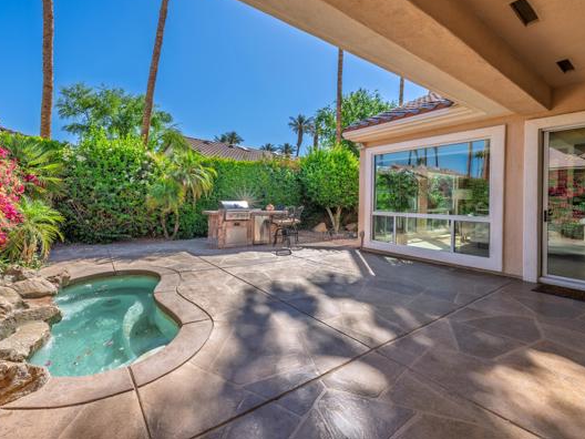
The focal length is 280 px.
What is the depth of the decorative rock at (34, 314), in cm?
285.0
